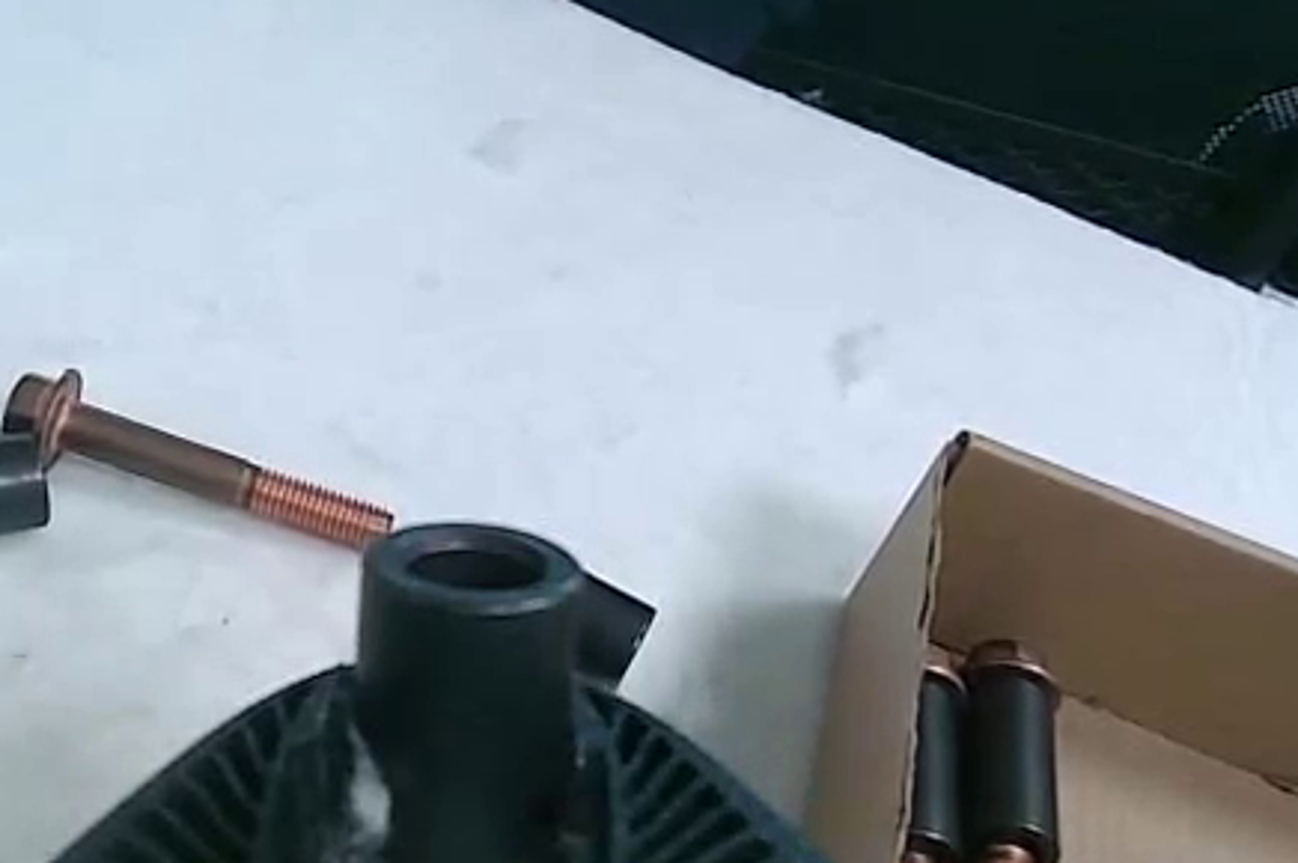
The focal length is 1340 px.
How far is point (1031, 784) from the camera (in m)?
0.24
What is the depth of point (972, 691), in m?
0.26
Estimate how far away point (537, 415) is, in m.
0.30
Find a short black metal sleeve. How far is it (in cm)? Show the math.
Location: (468, 647)
Endpoints: (366, 742), (574, 757)
Apparent span = sqrt((574 - 366)^2 + (757 - 742)^2) = 209 px
Physical span: about 1.9 cm
Distance = focal length * physical span / apparent span = 1340 * 1.9 / 209 = 12.2 cm
